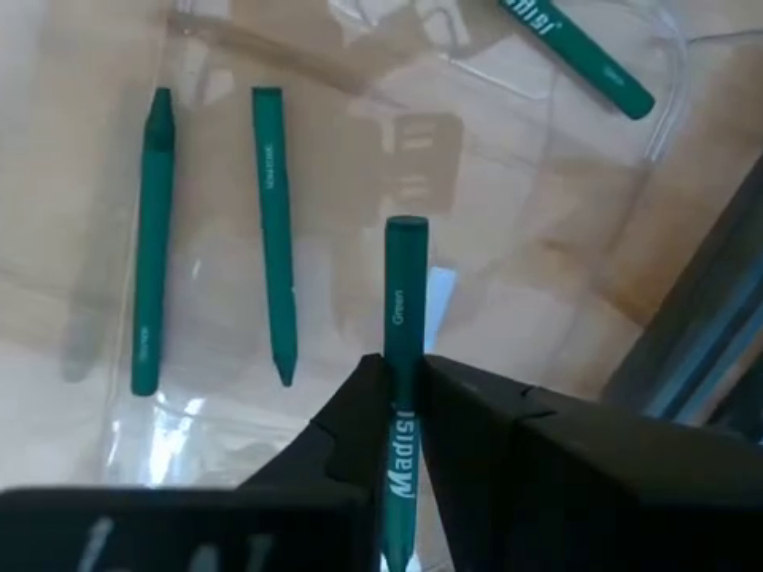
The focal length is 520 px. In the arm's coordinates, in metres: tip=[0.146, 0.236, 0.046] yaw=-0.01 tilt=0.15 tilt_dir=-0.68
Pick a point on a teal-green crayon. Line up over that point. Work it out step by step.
Teal-green crayon: at (267, 96)
Spot straight below the gripper: (368, 260)
Offset right in the picture ≈ -0.027 m
Offset up in the picture ≈ 0.050 m
Picture right, in the arm's axes = (cos(yaw), sin(yaw)) = (cos(-0.01), sin(-0.01)) = (1.000, -0.010)
Picture up, in the arm's axes = (-sin(yaw), cos(yaw)) = (0.010, 1.000)
Move = offset right × picture right + offset up × picture up = -0.027 × (1.000, -0.010) + 0.050 × (0.010, 1.000) = (-0.026, 0.050) m
New position = tip + move = (0.146, 0.236) + (-0.026, 0.050) = (0.120, 0.286) m
Length of the move = √((-0.026)² + 0.050²) = 0.056 m
Lined up already (within 0.02 m)? 0.056 ≥ 0.02, so no
